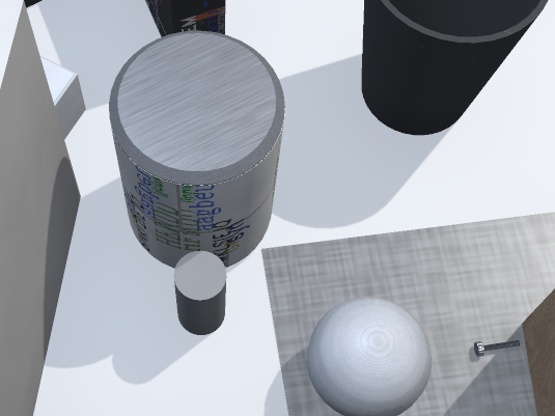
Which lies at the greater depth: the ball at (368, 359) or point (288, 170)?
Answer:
point (288, 170)
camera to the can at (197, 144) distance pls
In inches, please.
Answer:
16.1
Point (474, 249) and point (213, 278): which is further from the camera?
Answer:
point (474, 249)
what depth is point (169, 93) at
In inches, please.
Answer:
16.4
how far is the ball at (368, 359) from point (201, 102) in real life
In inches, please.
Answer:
5.2
